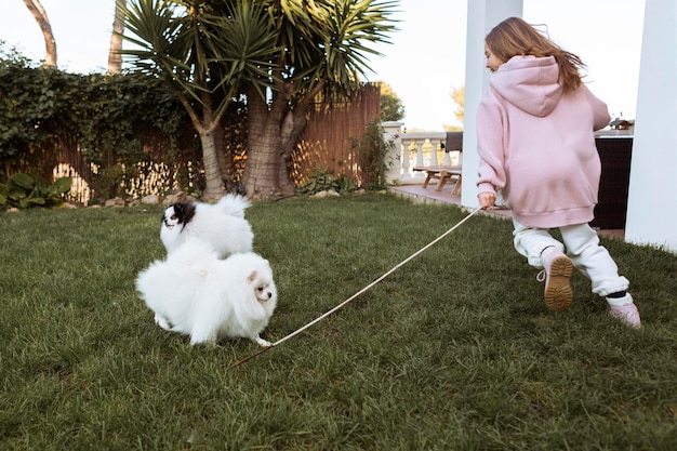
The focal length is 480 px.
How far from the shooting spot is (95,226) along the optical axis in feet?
18.7

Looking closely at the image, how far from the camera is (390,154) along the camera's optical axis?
9594mm

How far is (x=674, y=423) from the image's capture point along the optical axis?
5.09 feet

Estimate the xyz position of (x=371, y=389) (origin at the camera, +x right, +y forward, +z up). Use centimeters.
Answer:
(13, 187, -65)

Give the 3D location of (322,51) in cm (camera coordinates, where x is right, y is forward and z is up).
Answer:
(-27, 820, 300)

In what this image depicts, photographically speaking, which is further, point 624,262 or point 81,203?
point 81,203

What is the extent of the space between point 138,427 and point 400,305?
1599mm

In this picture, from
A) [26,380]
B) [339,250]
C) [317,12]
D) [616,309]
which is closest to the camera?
[26,380]

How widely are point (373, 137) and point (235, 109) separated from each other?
107 inches

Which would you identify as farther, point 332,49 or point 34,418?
point 332,49

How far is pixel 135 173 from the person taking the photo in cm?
867

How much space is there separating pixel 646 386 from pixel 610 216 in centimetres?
346

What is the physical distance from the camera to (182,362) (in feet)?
7.07

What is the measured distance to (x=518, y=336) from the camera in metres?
2.34

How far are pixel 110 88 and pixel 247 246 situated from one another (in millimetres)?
6202

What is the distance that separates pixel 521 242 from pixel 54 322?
261cm

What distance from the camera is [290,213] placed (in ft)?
21.4

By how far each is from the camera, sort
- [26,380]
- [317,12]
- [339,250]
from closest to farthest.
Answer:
[26,380]
[339,250]
[317,12]

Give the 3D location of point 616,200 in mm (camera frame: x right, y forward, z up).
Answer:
(2798, 4777, 250)

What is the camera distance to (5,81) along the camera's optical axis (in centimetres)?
763

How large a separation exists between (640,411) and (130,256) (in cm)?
373

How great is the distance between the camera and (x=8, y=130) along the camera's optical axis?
7574 millimetres

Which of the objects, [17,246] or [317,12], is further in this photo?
[317,12]
